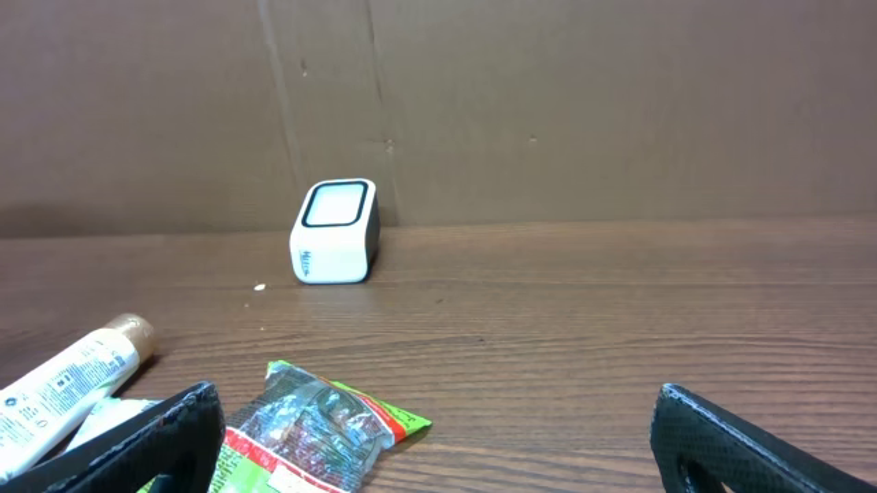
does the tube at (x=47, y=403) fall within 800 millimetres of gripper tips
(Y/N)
Y
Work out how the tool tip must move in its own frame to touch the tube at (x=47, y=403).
left 288 millimetres, down 172 millimetres, forward 174 millimetres
